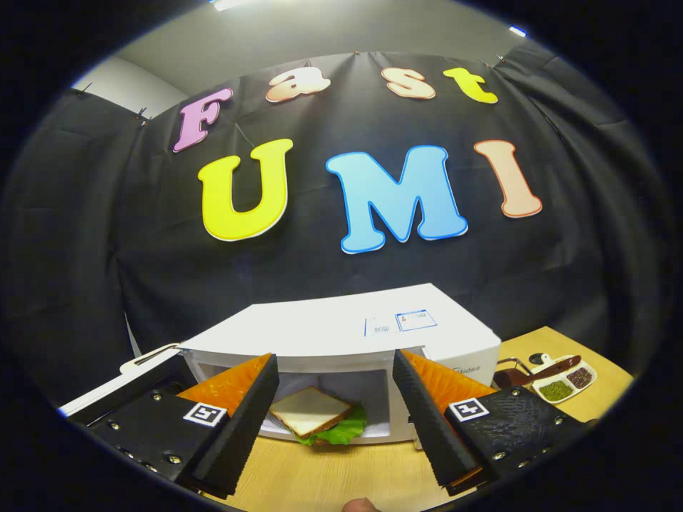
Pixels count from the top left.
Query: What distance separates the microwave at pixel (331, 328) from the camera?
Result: 11.2 inches
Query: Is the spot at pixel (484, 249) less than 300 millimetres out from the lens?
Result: nope
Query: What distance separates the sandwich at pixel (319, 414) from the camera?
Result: 10.1 inches
